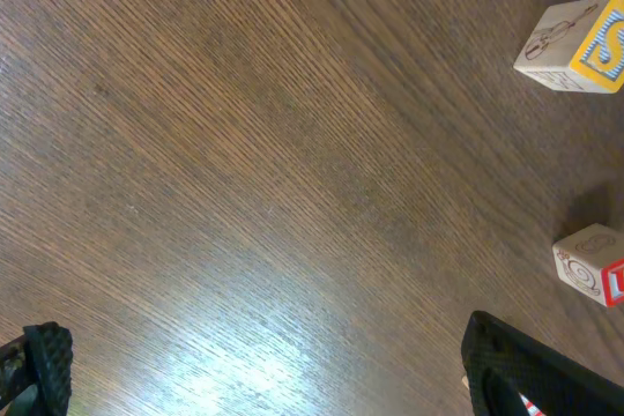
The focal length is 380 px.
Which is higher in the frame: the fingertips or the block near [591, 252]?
the block near [591, 252]

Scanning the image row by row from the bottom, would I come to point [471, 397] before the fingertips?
yes

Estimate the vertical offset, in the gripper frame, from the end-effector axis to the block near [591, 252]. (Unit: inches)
down by 1.7

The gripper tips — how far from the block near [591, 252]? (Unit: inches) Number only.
8.8

